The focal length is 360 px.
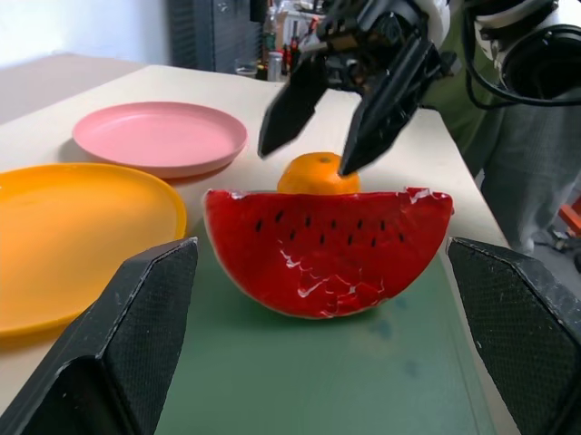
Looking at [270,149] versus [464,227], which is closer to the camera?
[270,149]

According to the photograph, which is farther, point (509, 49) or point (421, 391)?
point (509, 49)

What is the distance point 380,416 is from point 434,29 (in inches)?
8.32

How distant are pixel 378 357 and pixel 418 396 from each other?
0.098 feet

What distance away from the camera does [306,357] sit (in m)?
0.210

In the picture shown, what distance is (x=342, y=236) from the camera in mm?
222

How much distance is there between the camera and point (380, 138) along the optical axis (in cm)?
16.9

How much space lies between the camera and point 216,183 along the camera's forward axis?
14.80 inches

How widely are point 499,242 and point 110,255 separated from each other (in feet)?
1.127

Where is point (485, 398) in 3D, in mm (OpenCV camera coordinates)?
(110, 102, 200)

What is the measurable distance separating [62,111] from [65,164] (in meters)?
0.233

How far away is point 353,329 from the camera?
9.13 inches

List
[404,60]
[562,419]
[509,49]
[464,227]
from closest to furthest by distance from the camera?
1. [562,419]
2. [404,60]
3. [509,49]
4. [464,227]

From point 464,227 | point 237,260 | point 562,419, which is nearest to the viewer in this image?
point 562,419

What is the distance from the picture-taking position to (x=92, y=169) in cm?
34.1

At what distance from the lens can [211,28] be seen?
1.140m

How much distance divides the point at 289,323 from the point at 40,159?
33.7cm

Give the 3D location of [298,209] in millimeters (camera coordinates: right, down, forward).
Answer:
(4, -6, 215)

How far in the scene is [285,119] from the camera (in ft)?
0.759

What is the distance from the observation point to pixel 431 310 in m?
0.254

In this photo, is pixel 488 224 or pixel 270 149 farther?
pixel 488 224

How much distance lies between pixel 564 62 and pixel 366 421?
0.286 metres

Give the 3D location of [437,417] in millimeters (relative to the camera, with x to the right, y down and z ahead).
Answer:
(78, 106, 188)
